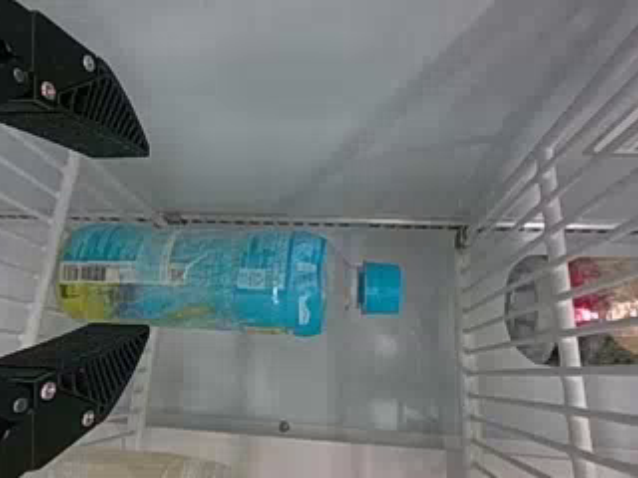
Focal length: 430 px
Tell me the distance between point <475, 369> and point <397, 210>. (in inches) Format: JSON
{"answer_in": 5.7}
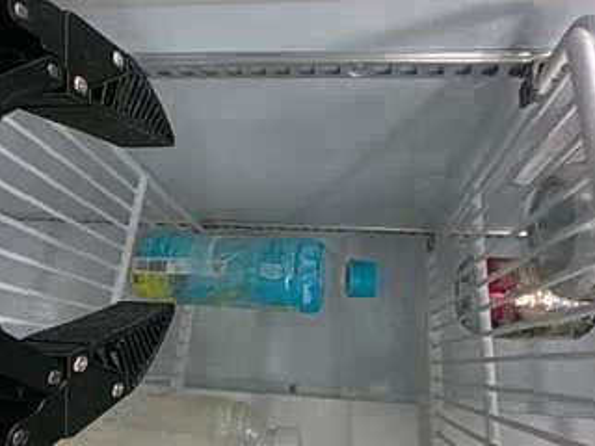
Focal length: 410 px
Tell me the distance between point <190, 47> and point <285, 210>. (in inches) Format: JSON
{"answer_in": 9.4}
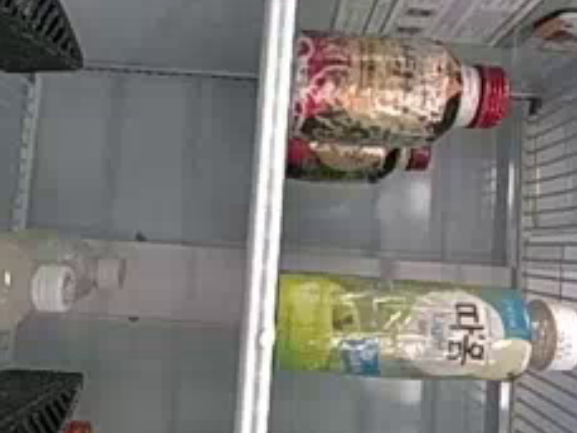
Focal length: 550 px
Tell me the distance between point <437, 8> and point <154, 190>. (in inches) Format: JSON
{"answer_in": 14.6}
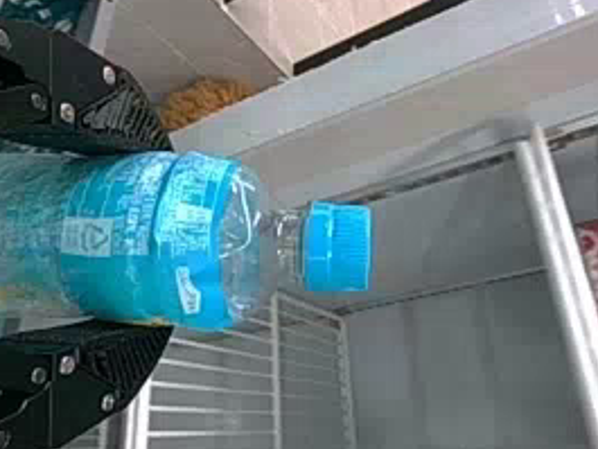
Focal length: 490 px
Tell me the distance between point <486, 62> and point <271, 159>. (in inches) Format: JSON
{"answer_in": 5.3}
